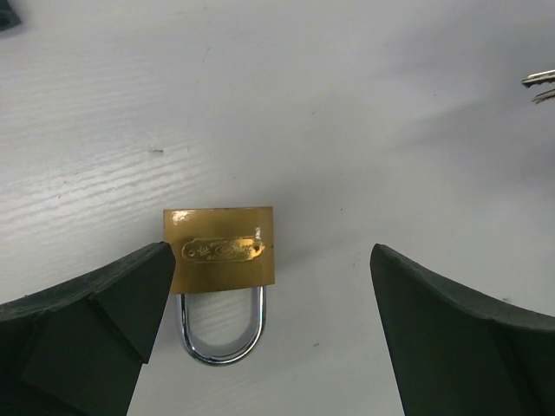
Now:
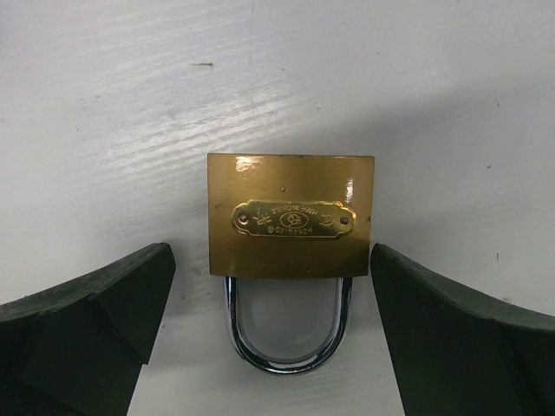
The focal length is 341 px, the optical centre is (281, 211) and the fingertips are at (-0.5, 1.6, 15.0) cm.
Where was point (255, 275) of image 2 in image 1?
[201, 290]
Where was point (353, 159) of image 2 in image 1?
[259, 209]
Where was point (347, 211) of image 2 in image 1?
[258, 241]
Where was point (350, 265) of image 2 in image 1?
[264, 277]
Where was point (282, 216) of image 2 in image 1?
[217, 248]
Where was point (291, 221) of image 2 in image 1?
[223, 251]
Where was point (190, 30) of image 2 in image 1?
[146, 130]
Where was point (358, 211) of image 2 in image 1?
[265, 242]
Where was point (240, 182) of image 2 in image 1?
[187, 227]
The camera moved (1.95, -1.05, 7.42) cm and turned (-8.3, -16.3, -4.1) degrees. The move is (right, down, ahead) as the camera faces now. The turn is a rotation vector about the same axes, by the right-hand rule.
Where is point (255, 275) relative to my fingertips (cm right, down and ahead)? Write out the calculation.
Same point in image 1: (201, 290)
Lens distortion: small
With the camera's turn undone = (201, 290) rotated by (8.3, 16.3, 4.1) degrees = (297, 235)
Shift in x = 297 - 255 = 42 px
Pixels from centre = 297 - 281 = 16 px
Depth = (focal length × move right - pixels from centre × move ahead) / shift = (341 × 1.95 - 16 × 7.42) / 42 = (664.95 - 118.72) / 42 = 546.23 / 42 = 13.0 cm
Right of the camera = (x - centre x) × depth / focal length = (255 - 281) × 13.0 / 341 = -1.0 cm
Down from the camera = (y - centre y) × depth / focal length = (275 - 211) × 13.0 / 341 = 2.4 cm
Offset = (right, down, depth) - fingertips = (-1.0, 2.4, 13.0) - (-0.5, 1.6, 15.0) = (-0.5, 0.8, -2.0) cm
Between the fingers? maybe
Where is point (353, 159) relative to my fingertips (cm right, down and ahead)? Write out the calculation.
Same point in image 1: (259, 209)
Lens distortion: small
With the camera's turn undone = (259, 209) rotated by (8.3, 16.3, 4.1) degrees = (360, 160)
Shift in x = 360 - 353 = 7 px, too small to triangulate
Depth ≈ 13.4 cm
Right of the camera = (x - centre x) × depth / focal length = (353 - 281) × 13.4 / 341 = 2.8 cm
Down from the camera = (y - centre y) × depth / focal length = (159 - 211) × 13.4 / 341 = -2.0 cm
Offset = (right, down, depth) - fingertips = (2.8, -2.0, 13.4) - (-0.5, 1.6, 15.0) = (3.3, -3.6, -1.6) cm
Between the fingers? no
